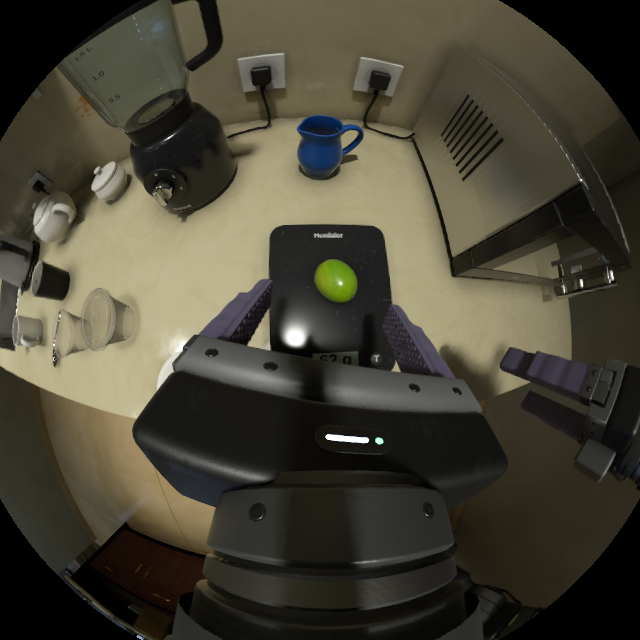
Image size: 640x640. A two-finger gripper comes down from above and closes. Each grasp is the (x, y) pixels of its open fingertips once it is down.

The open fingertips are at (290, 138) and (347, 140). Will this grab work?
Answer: Yes

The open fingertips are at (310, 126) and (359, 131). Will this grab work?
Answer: No

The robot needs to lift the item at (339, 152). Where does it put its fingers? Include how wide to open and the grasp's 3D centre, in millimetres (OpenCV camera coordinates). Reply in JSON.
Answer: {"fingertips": [[291, 139], [347, 144]], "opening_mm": 87, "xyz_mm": [-1, -272, 259]}

